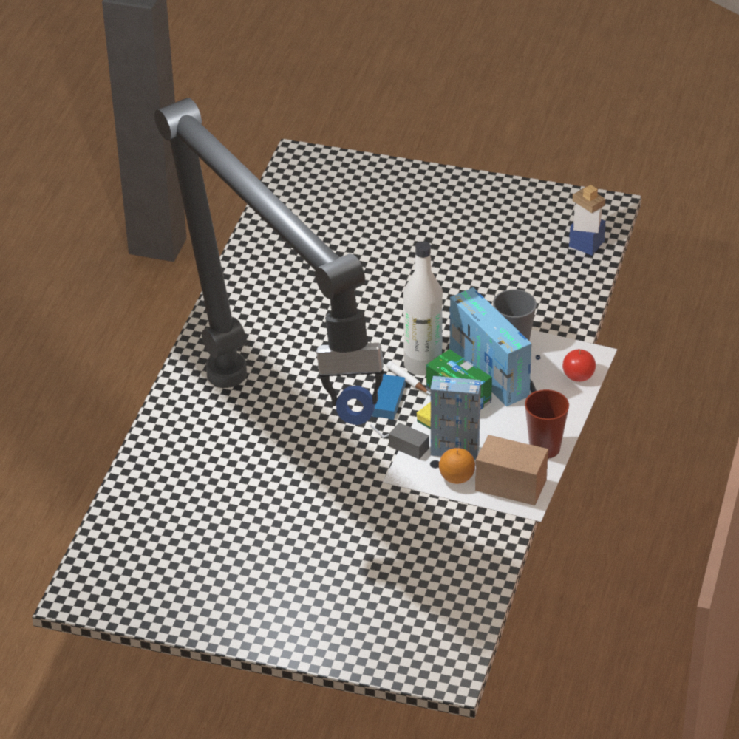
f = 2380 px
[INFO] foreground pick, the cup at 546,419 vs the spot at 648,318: The cup at 546,419
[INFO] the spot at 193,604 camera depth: 4.29 m
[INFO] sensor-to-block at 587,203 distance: 4.94 m
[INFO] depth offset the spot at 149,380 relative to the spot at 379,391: 1.24 m
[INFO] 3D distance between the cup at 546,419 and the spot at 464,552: 0.30 m
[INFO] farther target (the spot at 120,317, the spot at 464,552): The spot at 120,317
